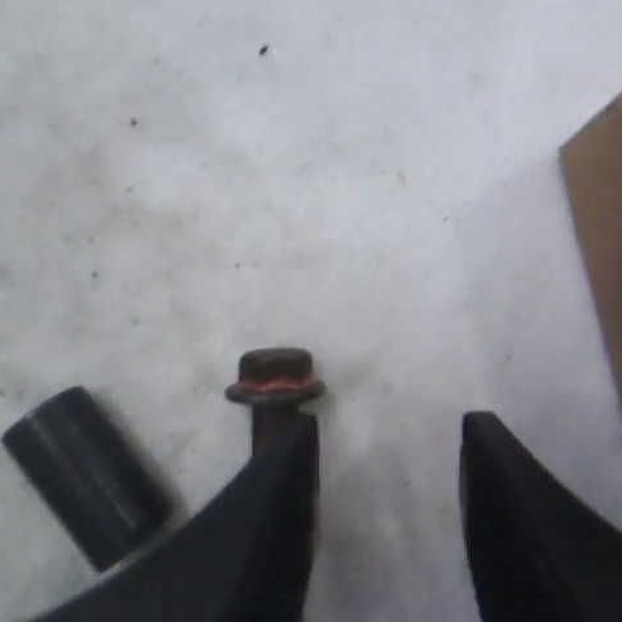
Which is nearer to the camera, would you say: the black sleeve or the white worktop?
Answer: the black sleeve
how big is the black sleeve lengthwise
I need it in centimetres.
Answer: 3.4 centimeters
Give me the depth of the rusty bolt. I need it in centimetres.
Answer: 13.0 centimeters
